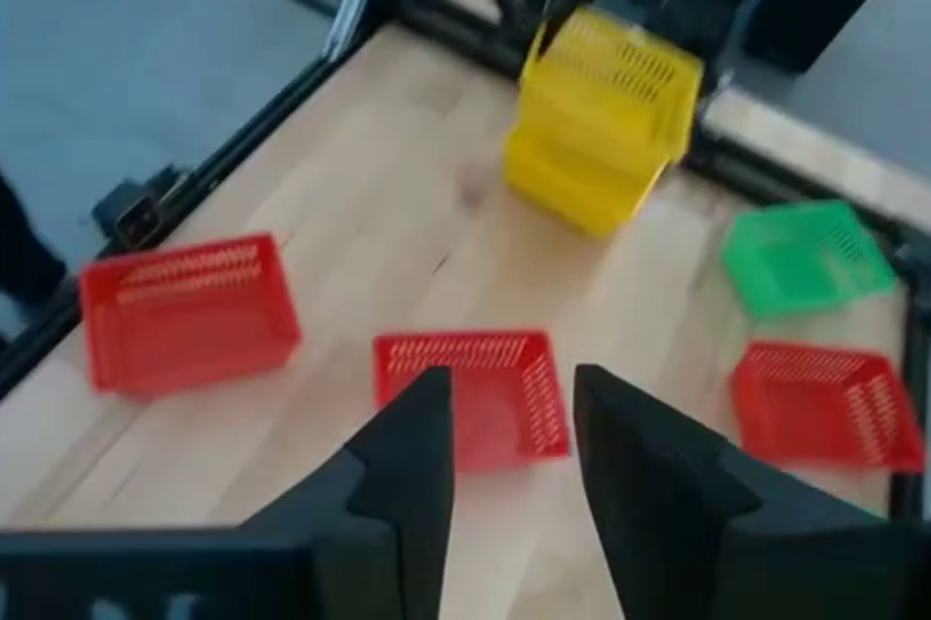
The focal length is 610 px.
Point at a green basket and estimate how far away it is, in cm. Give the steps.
Location: (804, 256)
Opposite edges: (727, 270), (876, 246)
Apparent size = sqrt((876 - 727)^2 + (270 - 246)^2) = 151 px
Real size ≈ 16.4 cm
Distance = focal length * real size / apparent size = 610 * 16.4 / 151 = 66.3 cm
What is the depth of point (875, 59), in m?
2.580
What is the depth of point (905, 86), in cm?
253.3
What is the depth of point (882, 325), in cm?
67.9
